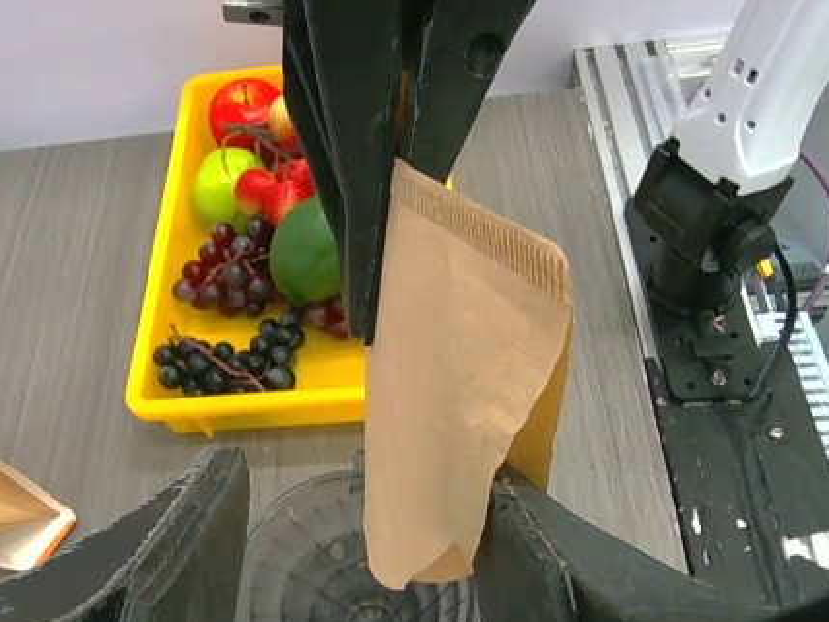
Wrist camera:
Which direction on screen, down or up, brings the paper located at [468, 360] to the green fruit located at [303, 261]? Up.
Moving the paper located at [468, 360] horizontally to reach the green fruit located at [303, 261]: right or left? Left.
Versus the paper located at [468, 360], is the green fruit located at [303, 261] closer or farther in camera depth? Farther.
